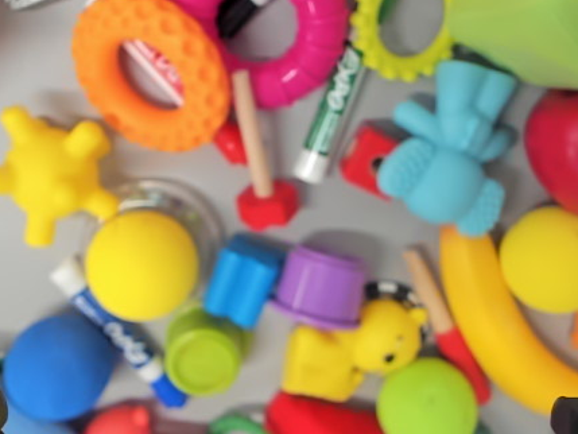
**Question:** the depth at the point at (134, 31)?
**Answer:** 338 millimeters.

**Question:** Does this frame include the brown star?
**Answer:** No.

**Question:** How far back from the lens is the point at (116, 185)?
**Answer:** 413 millimeters.

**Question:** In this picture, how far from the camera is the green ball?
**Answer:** 401 millimeters.

